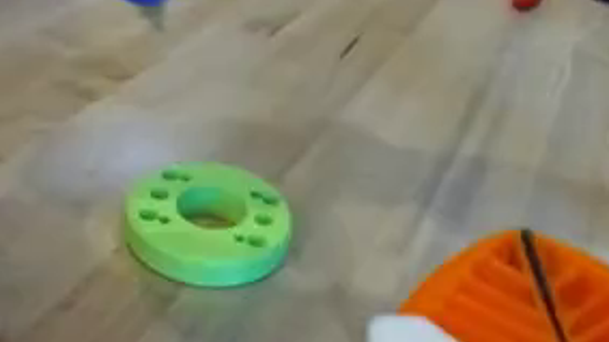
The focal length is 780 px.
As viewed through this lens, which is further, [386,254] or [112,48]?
[112,48]

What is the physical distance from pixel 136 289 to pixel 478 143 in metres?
0.292

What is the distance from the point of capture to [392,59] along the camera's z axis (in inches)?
26.16

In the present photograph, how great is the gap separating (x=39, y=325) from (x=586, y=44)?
613 millimetres

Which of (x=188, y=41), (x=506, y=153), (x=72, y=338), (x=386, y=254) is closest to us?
(x=72, y=338)

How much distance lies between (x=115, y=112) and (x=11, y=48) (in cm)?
10.3

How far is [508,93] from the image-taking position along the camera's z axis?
2.141ft

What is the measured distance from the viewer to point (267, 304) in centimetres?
39.5

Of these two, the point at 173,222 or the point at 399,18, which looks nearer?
the point at 173,222

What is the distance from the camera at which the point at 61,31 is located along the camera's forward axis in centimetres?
59.6

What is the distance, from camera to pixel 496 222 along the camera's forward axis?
0.493 meters

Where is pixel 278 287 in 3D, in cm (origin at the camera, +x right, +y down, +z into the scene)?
(-1.3, 6.1, 40.7)

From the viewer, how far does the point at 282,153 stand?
20.23 inches

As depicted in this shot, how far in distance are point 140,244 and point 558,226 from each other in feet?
0.887

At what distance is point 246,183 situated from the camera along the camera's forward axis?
0.443 metres

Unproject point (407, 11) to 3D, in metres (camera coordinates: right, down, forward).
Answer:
(0.099, -0.151, 0.758)

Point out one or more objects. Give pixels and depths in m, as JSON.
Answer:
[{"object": "green disc", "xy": [209, 222], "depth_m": 0.434}]

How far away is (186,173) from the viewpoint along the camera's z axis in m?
0.441
